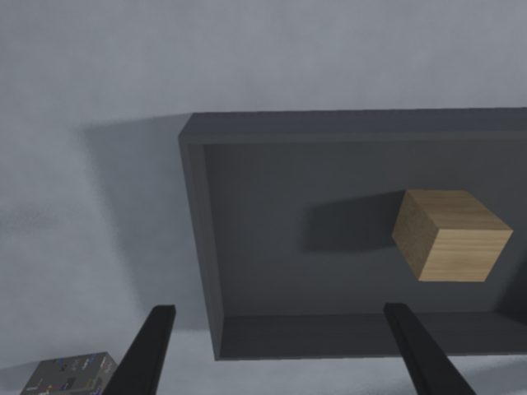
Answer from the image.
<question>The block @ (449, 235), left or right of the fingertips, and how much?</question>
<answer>10.6cm to the right</answer>
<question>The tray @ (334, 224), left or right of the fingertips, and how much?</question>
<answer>5.1cm to the right</answer>
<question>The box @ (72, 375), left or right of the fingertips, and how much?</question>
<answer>19.7cm to the left</answer>
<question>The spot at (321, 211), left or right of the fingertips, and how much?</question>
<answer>4.0cm to the right</answer>
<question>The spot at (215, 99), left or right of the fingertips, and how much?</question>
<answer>3.4cm to the left</answer>
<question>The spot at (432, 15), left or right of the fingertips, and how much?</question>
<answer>8.9cm to the right</answer>
